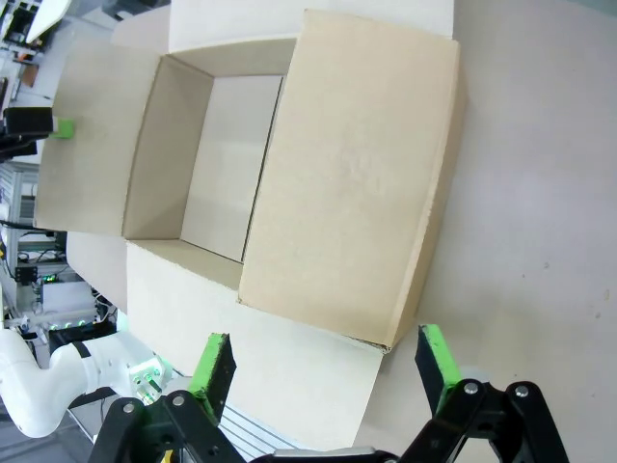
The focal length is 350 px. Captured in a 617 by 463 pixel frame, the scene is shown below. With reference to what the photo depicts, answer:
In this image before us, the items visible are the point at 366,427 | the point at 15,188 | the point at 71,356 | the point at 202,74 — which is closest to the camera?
the point at 366,427

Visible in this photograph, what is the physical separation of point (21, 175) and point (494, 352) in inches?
82.87

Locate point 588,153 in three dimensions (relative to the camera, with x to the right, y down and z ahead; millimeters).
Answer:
(272, -83, 253)

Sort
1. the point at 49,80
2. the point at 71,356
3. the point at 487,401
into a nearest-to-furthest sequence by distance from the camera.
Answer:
the point at 487,401
the point at 71,356
the point at 49,80

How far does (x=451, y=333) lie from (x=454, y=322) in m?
0.011

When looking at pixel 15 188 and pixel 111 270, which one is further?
pixel 15 188

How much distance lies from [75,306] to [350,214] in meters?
2.361

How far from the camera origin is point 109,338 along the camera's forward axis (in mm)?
671

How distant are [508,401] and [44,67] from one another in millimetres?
4618

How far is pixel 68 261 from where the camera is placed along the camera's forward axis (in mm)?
705

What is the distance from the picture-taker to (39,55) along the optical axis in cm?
304.3

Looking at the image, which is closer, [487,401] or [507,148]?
[487,401]

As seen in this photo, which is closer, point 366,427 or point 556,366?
point 556,366

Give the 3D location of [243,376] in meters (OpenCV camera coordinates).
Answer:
(-0.065, 0.138, 0.327)

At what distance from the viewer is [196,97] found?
1.456 ft

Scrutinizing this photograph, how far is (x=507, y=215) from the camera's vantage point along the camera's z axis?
0.296m

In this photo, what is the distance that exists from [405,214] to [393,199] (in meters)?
0.013

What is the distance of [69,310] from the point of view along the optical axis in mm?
1896

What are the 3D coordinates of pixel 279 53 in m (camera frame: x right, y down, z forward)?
(-0.031, -0.194, 0.329)

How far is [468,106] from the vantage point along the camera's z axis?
31.0 centimetres

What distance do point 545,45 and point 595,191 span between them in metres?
0.159

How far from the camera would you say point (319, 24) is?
0.230 metres

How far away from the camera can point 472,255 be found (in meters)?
0.313
